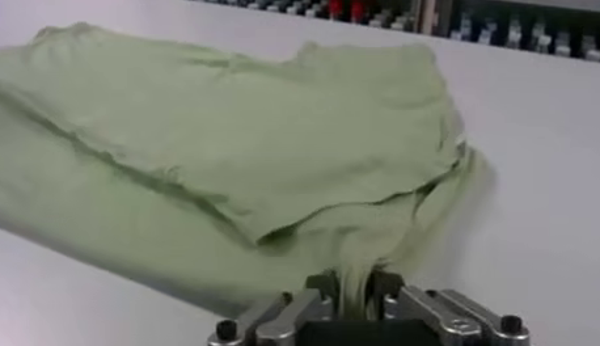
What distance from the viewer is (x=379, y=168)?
0.365m

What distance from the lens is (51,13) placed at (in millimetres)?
731

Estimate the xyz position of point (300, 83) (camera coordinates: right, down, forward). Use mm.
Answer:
(2, -103, 505)

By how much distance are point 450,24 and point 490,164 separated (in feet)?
3.478

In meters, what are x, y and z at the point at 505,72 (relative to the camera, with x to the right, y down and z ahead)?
(0.256, -0.125, 0.522)

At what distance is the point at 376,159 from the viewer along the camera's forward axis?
1.226 feet

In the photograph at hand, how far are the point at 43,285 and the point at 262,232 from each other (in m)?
0.140

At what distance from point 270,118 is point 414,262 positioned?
221 millimetres

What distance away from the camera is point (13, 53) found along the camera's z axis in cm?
57.8

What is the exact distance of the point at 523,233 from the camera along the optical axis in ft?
0.993

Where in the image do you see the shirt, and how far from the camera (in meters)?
(223, 140), 0.412 meters

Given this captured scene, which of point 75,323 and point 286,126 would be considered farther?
point 286,126

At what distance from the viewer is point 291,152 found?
38.9cm

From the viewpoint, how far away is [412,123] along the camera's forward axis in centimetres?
42.4

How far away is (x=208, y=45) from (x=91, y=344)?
45.0cm

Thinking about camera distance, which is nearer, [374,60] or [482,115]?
[482,115]

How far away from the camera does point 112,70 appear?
545mm

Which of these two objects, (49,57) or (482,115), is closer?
(482,115)
